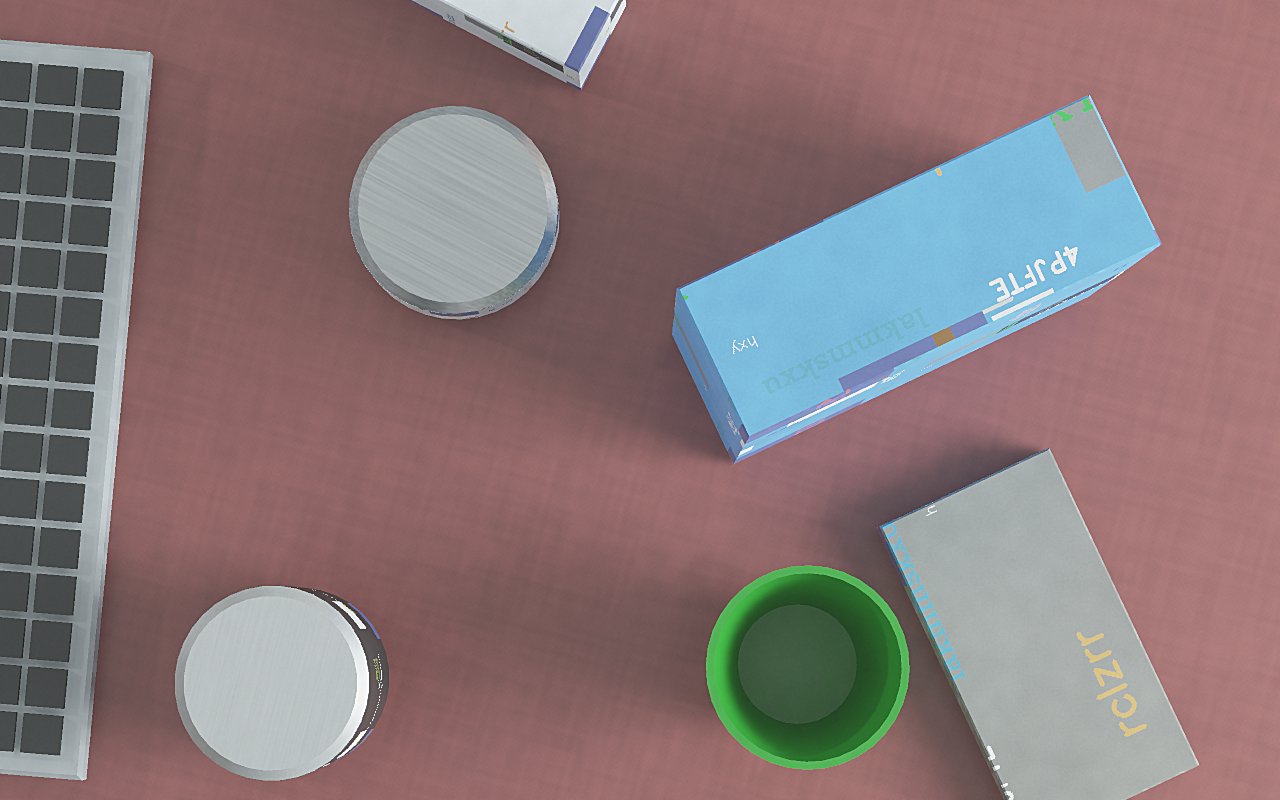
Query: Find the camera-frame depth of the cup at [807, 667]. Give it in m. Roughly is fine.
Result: 1.4 m
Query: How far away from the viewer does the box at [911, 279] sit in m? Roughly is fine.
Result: 1.2 m
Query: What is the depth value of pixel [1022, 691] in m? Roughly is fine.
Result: 1.3 m
